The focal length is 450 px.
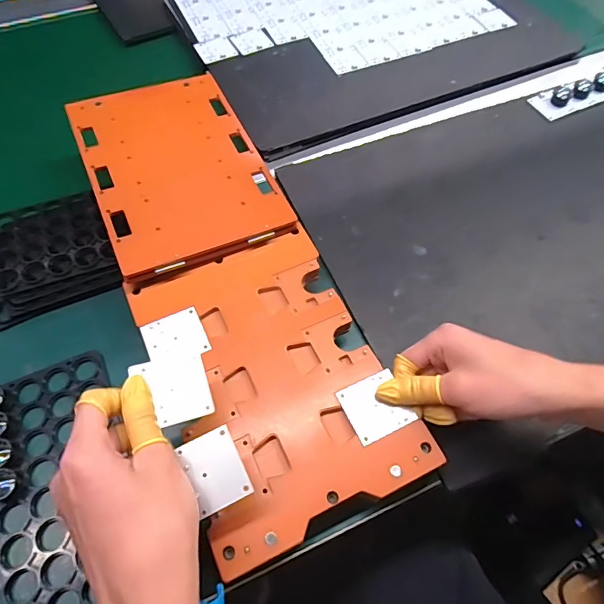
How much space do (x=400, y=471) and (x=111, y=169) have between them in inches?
14.48

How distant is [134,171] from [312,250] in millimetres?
187

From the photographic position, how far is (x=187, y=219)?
404 mm

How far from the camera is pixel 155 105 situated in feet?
1.558

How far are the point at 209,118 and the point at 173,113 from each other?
1.51 inches

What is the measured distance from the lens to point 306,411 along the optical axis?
0.338m

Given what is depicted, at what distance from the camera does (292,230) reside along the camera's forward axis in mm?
421

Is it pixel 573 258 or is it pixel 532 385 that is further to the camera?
pixel 573 258

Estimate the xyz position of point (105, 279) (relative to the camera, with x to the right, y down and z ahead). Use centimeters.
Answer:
(-18.6, -2.1, 42.4)

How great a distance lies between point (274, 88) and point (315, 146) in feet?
0.332

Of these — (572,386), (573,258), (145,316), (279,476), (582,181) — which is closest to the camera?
(572,386)

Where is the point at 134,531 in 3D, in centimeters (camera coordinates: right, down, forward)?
(-8.4, 11.5, 22.5)

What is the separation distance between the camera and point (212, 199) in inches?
16.43

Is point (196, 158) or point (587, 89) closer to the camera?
point (196, 158)

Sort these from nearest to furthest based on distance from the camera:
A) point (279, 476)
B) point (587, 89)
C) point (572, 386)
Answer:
point (572, 386) → point (279, 476) → point (587, 89)

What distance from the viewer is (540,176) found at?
0.495 metres

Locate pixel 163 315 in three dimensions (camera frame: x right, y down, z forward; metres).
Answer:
(-0.117, 0.011, 0.378)

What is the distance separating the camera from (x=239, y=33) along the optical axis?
0.610 meters

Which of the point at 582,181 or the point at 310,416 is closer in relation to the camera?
the point at 310,416

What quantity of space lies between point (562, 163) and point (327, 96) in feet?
0.925

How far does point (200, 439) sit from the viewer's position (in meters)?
0.282

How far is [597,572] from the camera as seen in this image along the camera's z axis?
0.753 m

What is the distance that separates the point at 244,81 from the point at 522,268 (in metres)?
0.395
